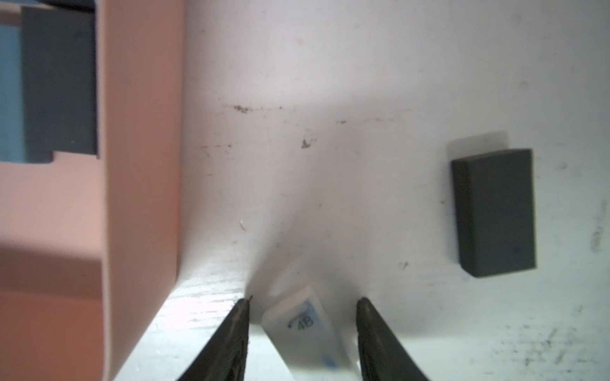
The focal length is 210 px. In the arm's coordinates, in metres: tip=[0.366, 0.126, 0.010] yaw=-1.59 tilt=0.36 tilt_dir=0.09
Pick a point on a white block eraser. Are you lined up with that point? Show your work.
White block eraser: pixel (302, 330)
Where the gripper would land: (304, 310)
Offset right in the picture ≈ -0.001 m
Offset up in the picture ≈ -0.005 m
Picture right, in the arm's axes = (cos(yaw), sin(yaw)) = (cos(-1.59), sin(-1.59)) = (-0.019, -1.000)
Picture up, in the arm's axes = (-sin(yaw), cos(yaw)) = (1.000, -0.019)
Move = offset right * picture right + offset up * picture up = -0.001 * (-0.019, -1.000) + (-0.005) * (1.000, -0.019) = (-0.005, 0.001) m
Goal = tip + move = (0.366, 0.126) + (-0.005, 0.001) = (0.361, 0.127) m
Distance to move = sqrt((-0.005)^2 + 0.001^2) = 0.005 m
Lined up (within 0.02 m)? 0.005 < 0.02, so yes
